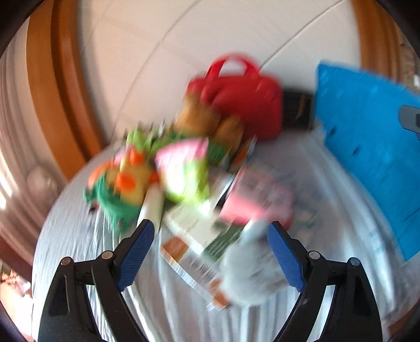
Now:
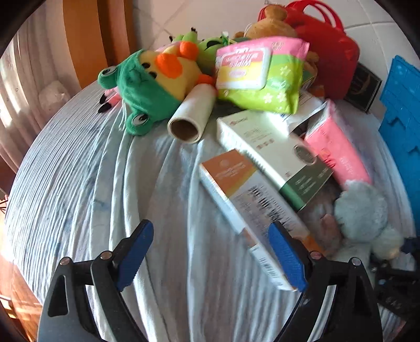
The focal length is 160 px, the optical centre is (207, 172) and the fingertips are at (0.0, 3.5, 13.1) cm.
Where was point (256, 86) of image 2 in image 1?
[181, 187]
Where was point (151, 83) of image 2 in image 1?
[118, 202]
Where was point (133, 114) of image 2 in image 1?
[114, 219]
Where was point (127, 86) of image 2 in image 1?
[104, 203]
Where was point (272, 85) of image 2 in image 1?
[189, 184]
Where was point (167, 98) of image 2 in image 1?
[131, 208]
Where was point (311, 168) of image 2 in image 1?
[226, 233]
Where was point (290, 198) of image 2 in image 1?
[210, 257]
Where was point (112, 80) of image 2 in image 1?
[92, 196]
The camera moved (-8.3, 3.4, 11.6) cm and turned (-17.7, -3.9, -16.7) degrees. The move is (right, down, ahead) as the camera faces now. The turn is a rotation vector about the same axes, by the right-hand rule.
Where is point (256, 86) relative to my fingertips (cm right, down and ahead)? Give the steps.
Match in image 1: (181, 187)
Lens distortion: too large to triangulate
Estimated depth ≈ 17.6 cm
Right of the camera ≈ 6.3 cm
Down from the camera ≈ -11.1 cm
From the fingertips = (right, down, depth) − fingertips = (6.3, -11.1, 17.6) − (0.0, 3.5, 13.1) = (6.3, -14.6, 4.5) cm
Is that point where the fingertips would close? no
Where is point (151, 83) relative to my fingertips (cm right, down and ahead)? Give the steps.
Match in image 1: (118, 202)
Lens distortion: too large to triangulate
Estimated depth ≈ 18.7 cm
Right of the camera ≈ -7.8 cm
Down from the camera ≈ -12.4 cm
From the fingertips = (right, down, depth) − fingertips = (-7.8, -12.4, 18.7) − (0.0, 3.5, 13.1) = (-7.8, -15.9, 5.6) cm
Is that point where the fingertips would close? no
